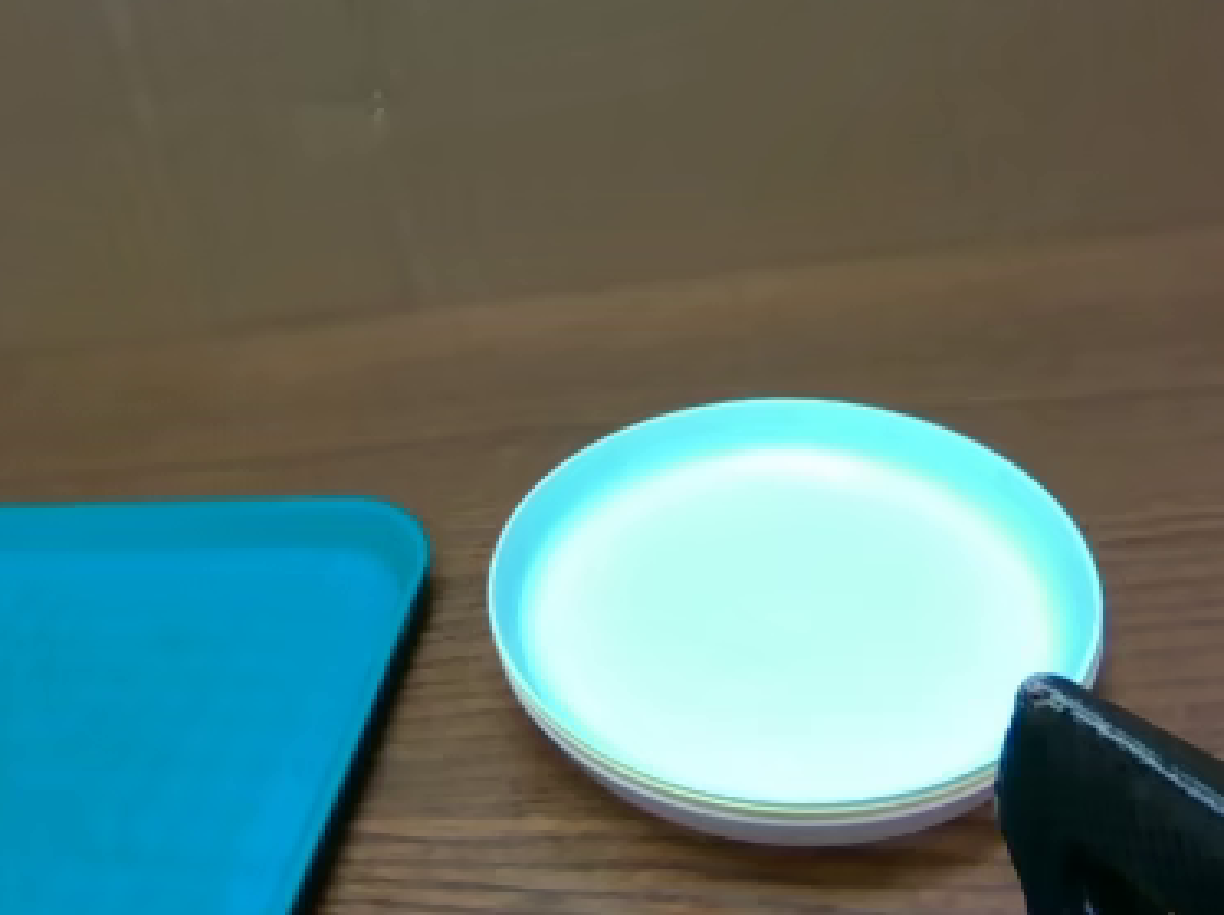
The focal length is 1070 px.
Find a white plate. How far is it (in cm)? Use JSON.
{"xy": [792, 578], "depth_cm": 36.0}
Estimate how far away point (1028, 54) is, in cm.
54.4
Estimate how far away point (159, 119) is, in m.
0.631
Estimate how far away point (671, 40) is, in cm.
56.9
